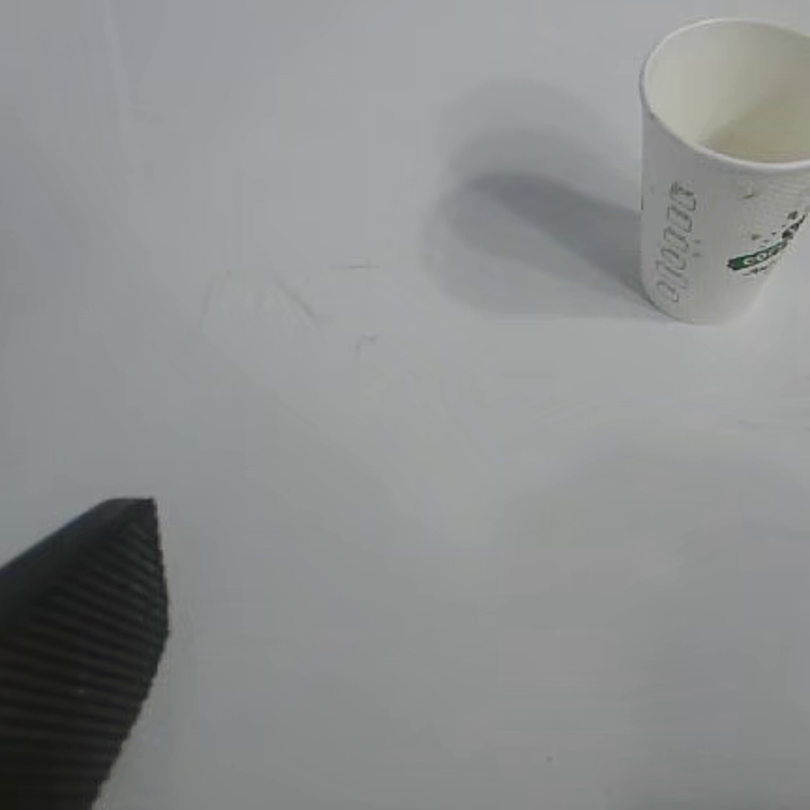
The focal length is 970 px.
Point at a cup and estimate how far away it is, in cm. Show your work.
Position in the image: (754, 105)
Opposite edges: (756, 21), (756, 293)
Span in pixels = 293 − 21 = 272 px
True span ≈ 11.2 cm
Distance = focal length × true span ÷ span in pixels = 970 × 11.2 ÷ 272 = 39.9 cm
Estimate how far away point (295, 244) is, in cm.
47.0
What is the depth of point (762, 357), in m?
0.434
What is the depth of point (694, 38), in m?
0.387
